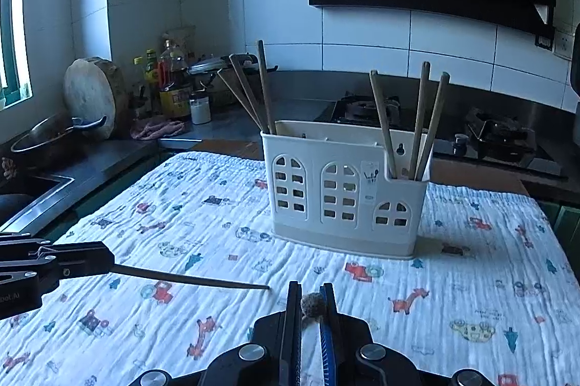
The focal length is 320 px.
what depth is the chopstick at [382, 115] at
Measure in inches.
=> Estimated at 10.3 inches.
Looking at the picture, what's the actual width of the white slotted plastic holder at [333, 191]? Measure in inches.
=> Probably around 7.3 inches.
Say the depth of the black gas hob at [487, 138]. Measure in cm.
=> 79.2 centimetres, roughly.
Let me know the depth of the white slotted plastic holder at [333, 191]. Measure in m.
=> Close to 0.353 metres.
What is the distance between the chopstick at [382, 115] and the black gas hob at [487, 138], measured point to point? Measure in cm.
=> Looks like 71.5 centimetres.
